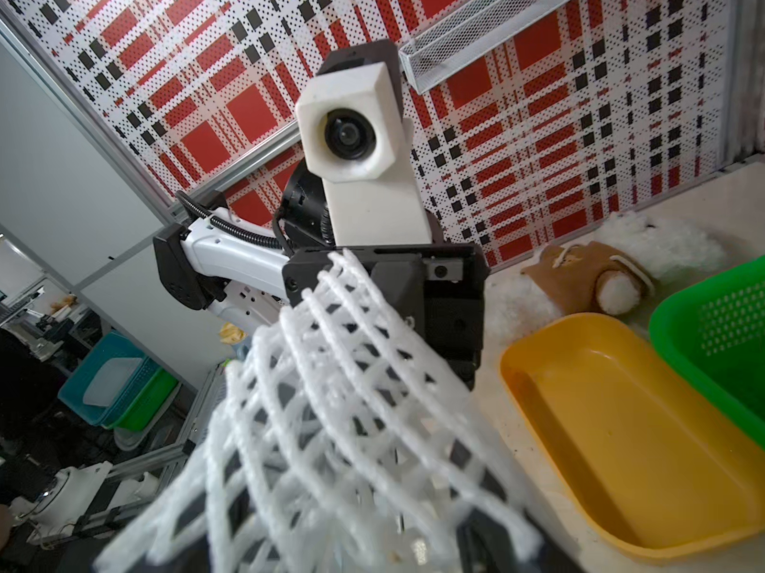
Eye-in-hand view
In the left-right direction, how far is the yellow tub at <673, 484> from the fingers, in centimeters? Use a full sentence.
Lining my fingers up with the yellow tub at <673, 484> takes a sideways move of 33.4 centimeters right.

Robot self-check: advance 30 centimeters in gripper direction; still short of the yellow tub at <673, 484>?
No

